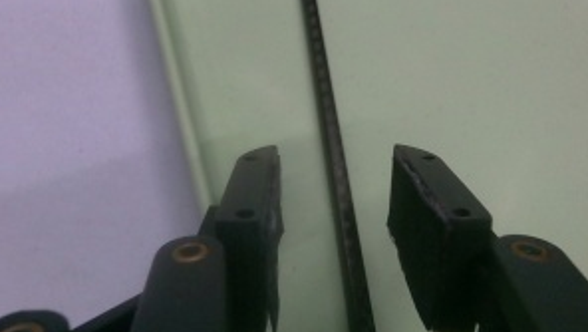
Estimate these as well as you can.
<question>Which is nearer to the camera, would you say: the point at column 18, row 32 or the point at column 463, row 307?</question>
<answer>the point at column 463, row 307</answer>
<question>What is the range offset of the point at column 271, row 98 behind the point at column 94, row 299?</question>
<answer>about 2.9 centimetres</answer>
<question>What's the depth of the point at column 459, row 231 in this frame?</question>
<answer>about 6.9 centimetres</answer>
